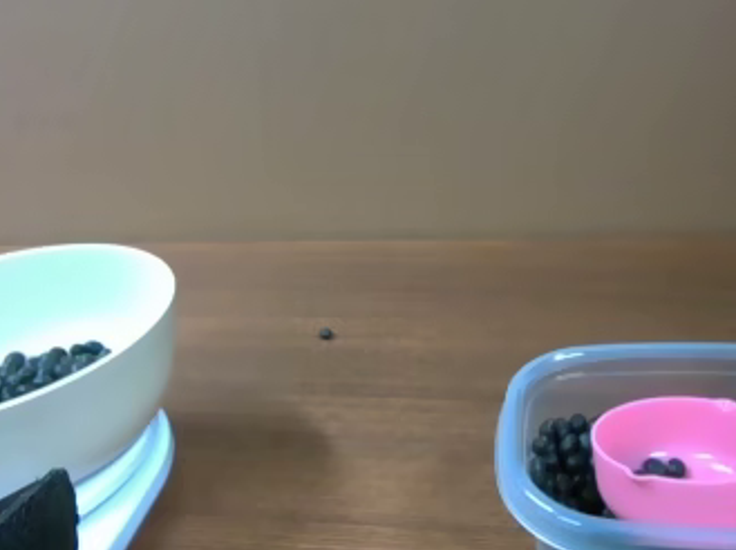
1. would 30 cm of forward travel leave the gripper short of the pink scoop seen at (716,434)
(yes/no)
no
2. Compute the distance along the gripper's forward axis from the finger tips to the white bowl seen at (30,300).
about 28.2 cm
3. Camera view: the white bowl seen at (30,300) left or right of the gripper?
left
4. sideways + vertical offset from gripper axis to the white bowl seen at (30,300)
left: 22.5 cm, down: 12.0 cm
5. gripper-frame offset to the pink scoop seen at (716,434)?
right: 12.0 cm, down: 12.5 cm, forward: 17.5 cm
